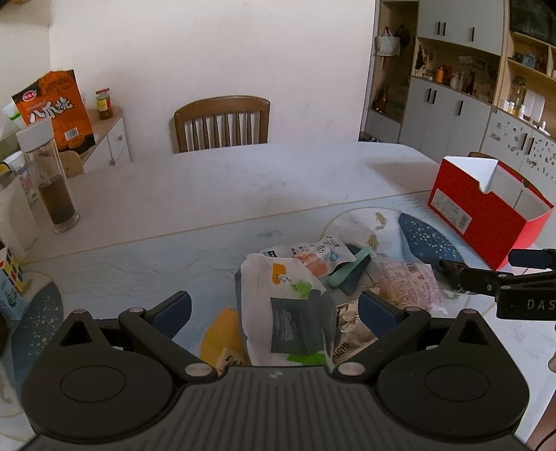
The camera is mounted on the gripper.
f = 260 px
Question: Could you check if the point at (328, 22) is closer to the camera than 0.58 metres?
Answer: nope

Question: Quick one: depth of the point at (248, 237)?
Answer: Its depth is about 0.37 metres.

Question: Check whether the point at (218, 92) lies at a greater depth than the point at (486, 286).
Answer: yep

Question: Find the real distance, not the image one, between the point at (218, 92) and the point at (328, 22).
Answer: Roughly 0.71 metres.

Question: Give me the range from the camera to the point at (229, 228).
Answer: About 0.38 metres from the camera.

